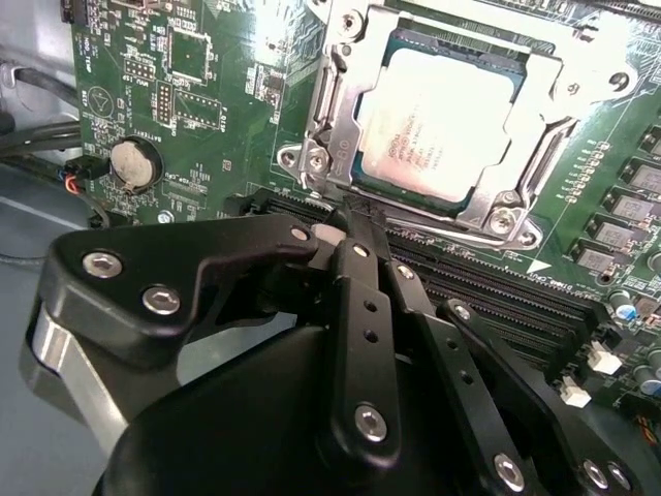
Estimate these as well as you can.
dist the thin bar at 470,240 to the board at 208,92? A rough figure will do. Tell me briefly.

That's roughly 11 centimetres.

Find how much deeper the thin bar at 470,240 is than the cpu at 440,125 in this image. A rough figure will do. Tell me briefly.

by 2 centimetres

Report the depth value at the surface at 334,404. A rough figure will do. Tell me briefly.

That's 6 centimetres.

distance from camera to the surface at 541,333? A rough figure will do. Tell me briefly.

Somewhere near 16 centimetres.

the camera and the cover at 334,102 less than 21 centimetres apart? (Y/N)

Y

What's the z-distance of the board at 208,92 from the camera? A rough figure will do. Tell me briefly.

I'd say 16 centimetres.

